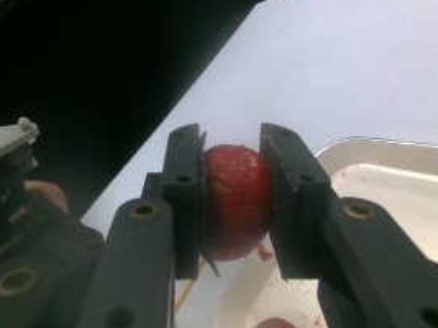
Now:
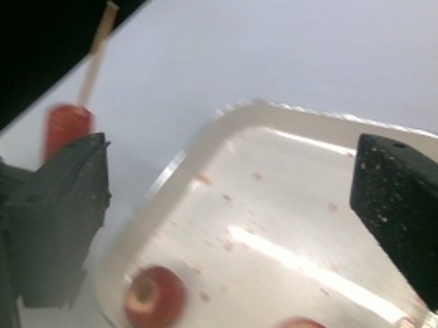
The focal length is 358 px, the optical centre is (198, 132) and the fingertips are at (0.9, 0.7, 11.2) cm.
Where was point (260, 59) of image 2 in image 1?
[349, 91]
